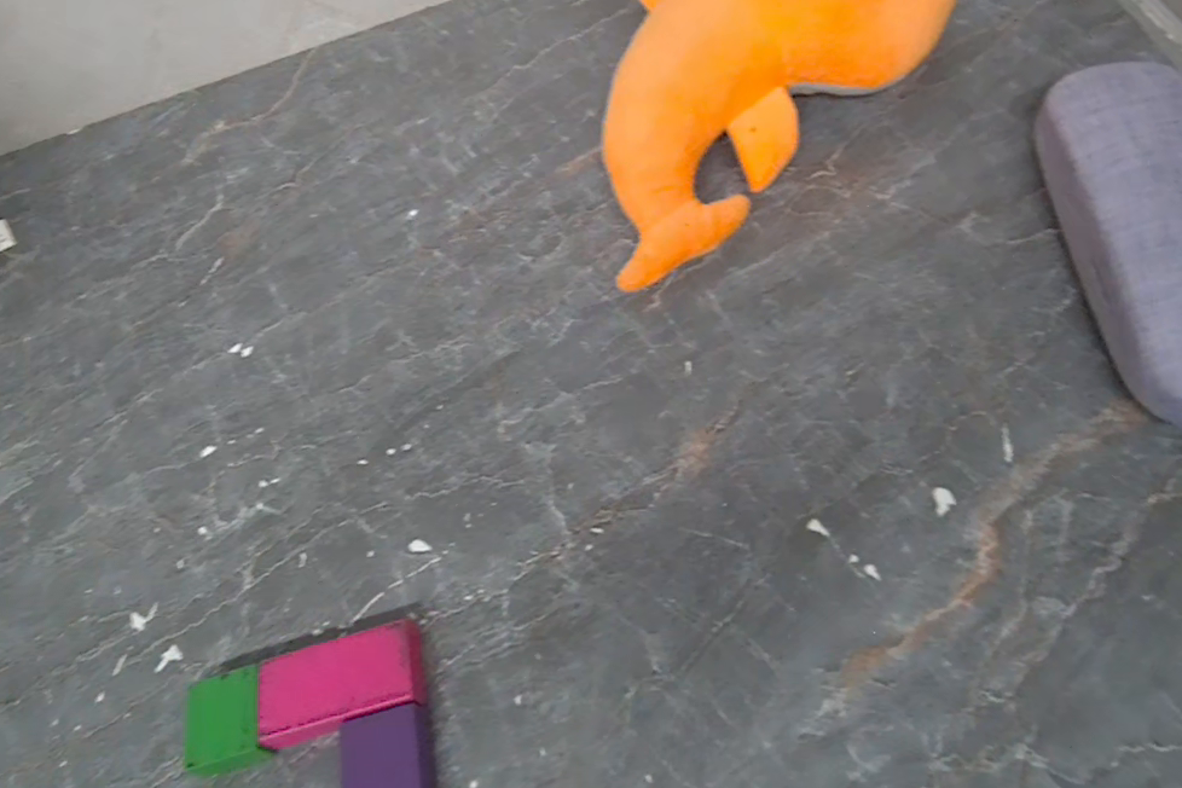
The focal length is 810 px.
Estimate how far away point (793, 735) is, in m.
0.28
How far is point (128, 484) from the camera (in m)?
0.38
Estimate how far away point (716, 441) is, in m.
0.33
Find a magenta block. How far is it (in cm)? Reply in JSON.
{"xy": [345, 678], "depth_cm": 30.1}
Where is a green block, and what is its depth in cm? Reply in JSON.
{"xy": [224, 702], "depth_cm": 30.5}
